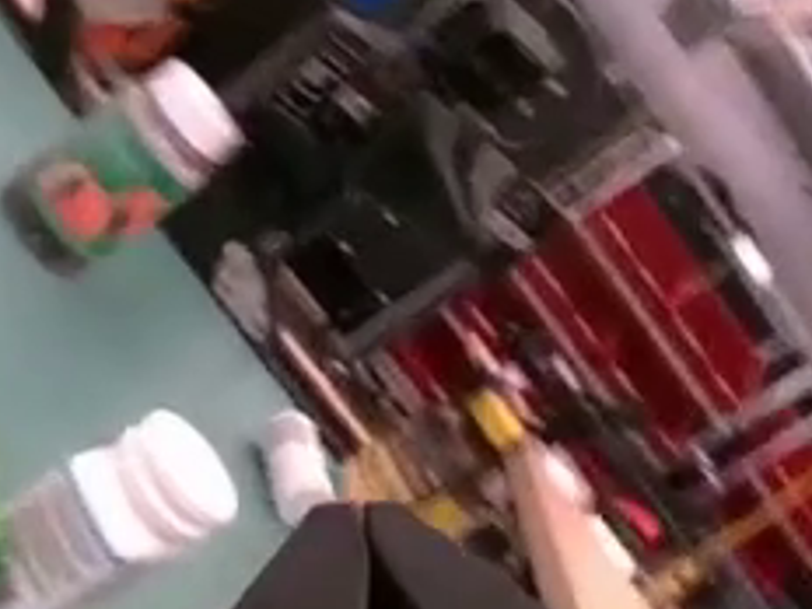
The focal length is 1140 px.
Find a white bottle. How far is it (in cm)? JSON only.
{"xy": [141, 498], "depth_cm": 33.8}
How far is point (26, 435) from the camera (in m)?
0.458
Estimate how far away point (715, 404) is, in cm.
411.1
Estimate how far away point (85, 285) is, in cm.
60.5
